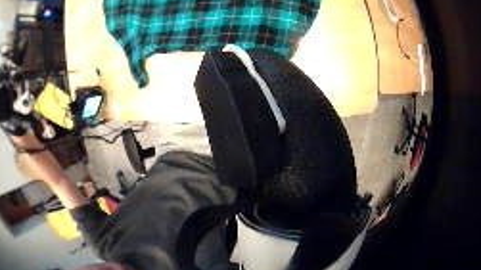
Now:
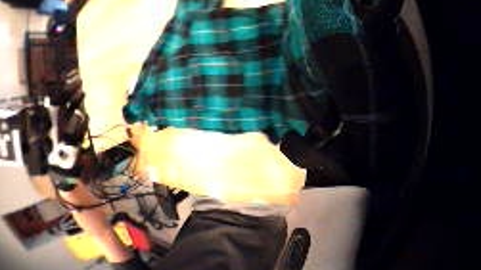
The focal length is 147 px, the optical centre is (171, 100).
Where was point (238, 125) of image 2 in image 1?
[171, 47]
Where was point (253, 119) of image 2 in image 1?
[181, 41]
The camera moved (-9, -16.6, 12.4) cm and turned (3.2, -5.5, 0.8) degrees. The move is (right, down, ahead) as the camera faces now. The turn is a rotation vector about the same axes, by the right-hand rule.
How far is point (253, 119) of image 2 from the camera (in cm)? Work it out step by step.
Match in image 1: (181, 41)
Lens distortion: too large to triangulate
Estimated depth ≈ 24.4 cm
